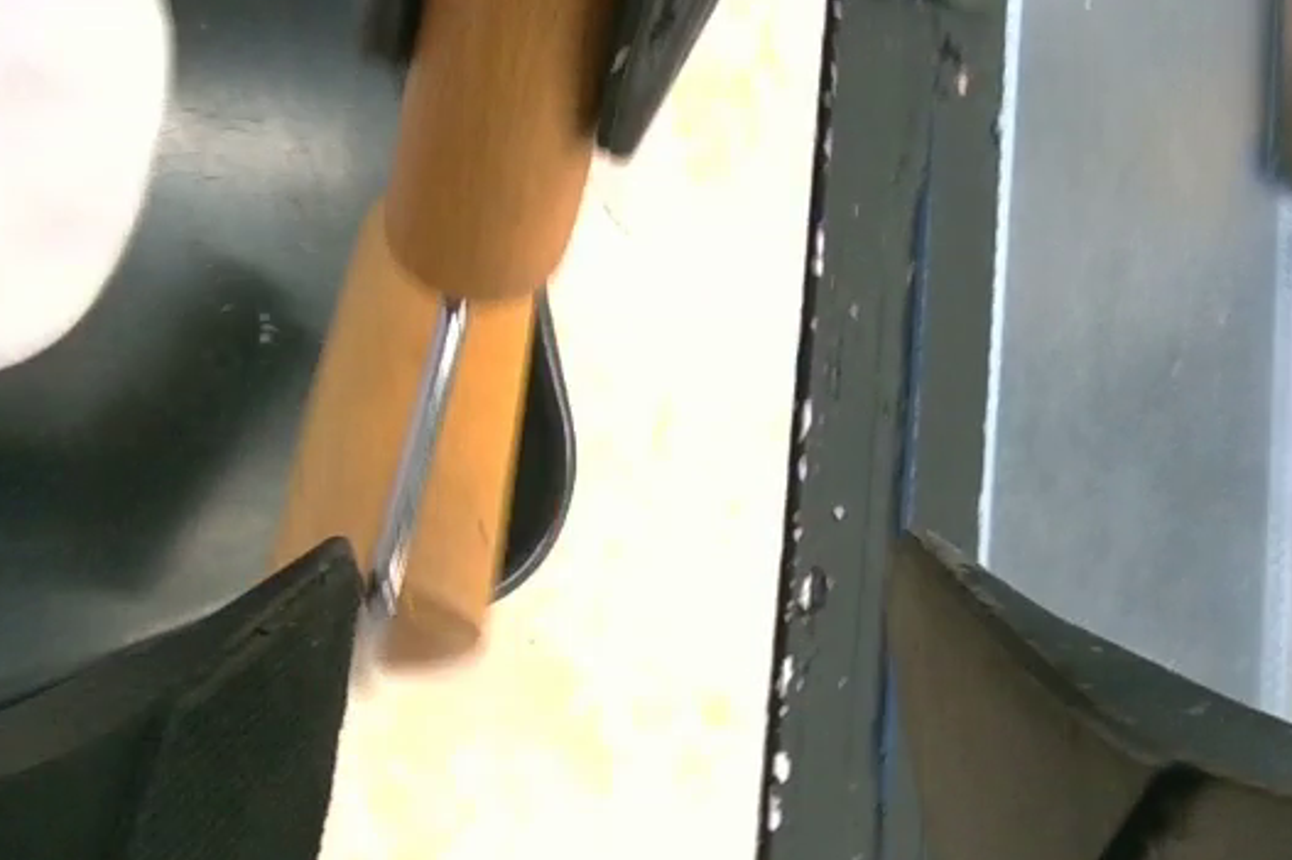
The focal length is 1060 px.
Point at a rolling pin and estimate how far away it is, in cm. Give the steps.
Location: (408, 444)
Endpoints: (372, 213), (563, 256)
Apparent size = sqrt((563 - 372)**2 + (256 - 213)**2) = 196 px
Physical size ~ 2.8 cm
Distance = focal length * physical size / apparent size = 1060 * 2.8 / 196 = 15.1 cm
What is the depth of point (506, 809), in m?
0.305
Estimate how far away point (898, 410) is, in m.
0.430
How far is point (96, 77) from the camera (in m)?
0.227
